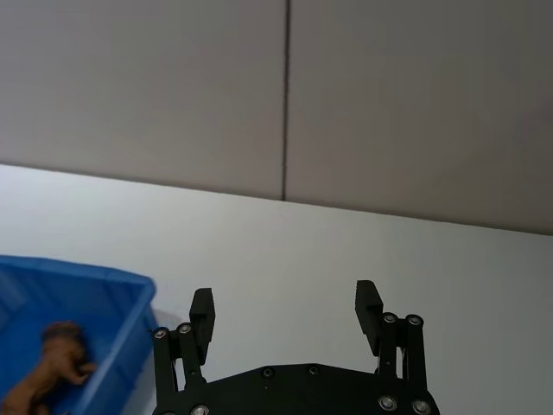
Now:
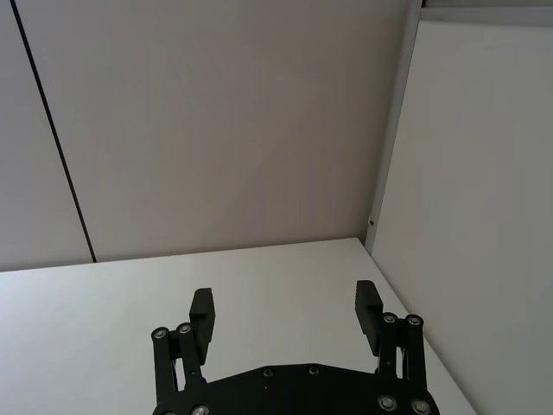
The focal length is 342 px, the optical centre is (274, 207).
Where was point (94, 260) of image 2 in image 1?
[283, 198]
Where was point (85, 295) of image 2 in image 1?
[277, 231]
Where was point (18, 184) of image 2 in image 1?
[239, 112]
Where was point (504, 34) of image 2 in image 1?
out of view
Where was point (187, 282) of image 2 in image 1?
[376, 244]
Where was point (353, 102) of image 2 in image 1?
out of view
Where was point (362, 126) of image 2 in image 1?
out of view
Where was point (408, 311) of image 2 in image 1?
out of view
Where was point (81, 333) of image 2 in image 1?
[275, 267]
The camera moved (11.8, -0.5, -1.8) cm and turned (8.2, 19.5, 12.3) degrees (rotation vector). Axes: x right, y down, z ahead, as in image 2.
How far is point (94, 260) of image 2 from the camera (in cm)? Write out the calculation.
In image 1: (283, 198)
Lens distortion: small
Corrected for the turn = (283, 198) rotated by (-8.2, -19.5, -12.3) degrees = (167, 259)
Disparity in x = 167 - 94 = 73 px
Pixels from centre = 167 - 274 = -107 px
Depth = (focal length × move right - pixels from centre × move ahead) / disparity = (342 × 11.8 - (-107) × (-1.8)) / 73 = (4035.6 - 192.6) / 73 = 3843 / 73 = 52.6 cm
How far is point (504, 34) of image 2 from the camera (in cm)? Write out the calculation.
In image 1: out of view, so can't triangulate
Depth ≈ 27.9 cm
